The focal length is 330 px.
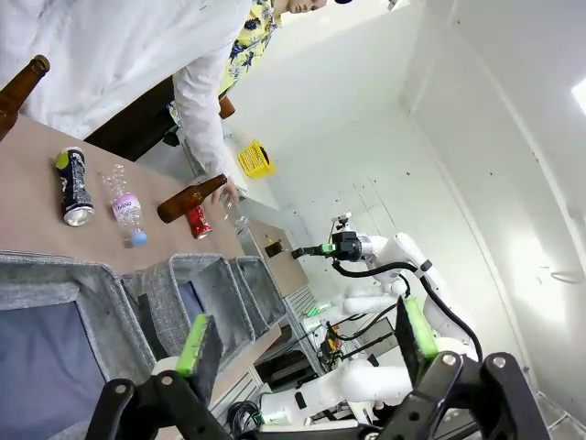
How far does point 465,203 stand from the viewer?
294.2cm

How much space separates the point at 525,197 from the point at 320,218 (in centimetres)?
200.0

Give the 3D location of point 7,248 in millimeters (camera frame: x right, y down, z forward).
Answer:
(-375, 31, 319)

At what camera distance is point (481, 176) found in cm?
249.2

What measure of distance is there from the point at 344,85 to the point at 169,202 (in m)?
2.37

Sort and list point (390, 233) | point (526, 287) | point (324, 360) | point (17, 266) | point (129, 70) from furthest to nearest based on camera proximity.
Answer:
point (390, 233), point (526, 287), point (324, 360), point (129, 70), point (17, 266)

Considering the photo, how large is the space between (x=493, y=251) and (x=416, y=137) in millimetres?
1410

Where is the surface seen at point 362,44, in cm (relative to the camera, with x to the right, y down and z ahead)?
(53.1, -139.2, 226.8)

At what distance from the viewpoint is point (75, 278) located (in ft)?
1.30

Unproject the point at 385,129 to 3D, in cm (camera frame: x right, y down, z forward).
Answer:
(97.1, -100.8, 333.1)

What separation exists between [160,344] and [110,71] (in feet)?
1.70

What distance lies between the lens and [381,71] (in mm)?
2675

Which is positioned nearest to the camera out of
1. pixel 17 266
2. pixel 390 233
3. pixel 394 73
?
pixel 17 266

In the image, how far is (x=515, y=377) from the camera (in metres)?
0.07

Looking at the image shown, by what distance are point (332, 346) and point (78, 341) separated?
6.871 ft

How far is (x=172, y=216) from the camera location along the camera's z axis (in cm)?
79.8

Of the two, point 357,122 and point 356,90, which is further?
point 357,122

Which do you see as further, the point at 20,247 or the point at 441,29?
the point at 441,29

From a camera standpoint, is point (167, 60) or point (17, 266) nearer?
point (17, 266)

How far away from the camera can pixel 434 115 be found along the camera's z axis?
2.80 meters

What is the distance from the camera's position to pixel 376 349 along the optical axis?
112.57 inches

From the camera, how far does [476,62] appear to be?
1.85 meters

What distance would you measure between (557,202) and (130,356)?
7.636ft
